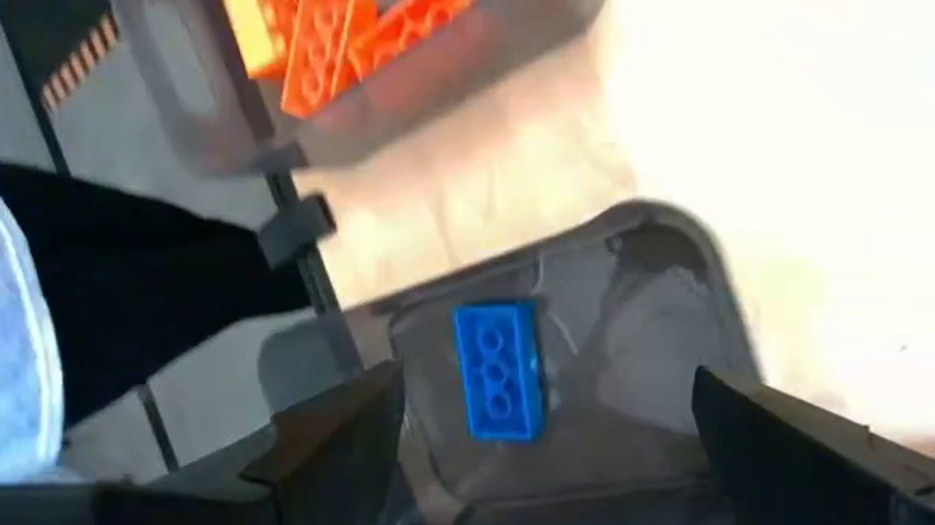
do i go right to grab the orange block at (317, 63)?
a: Yes
b: No
b
Is the gripper going to be short of the orange block at (317, 63) even after moving 90 mm in the direction it points?
a: No
b: Yes
b
how far ahead along the gripper direction is the small blue block at (495, 328)
a: 62 mm
b: 125 mm
b
Check the wrist cam and decide if the hand goes up or down to aim at the orange block at (317, 63).
a: down
b: up
b
What left-right shift would put the TCP in line with the small blue block at (495, 328)? I need it in millimeters. No need to be exact.
left by 16 mm
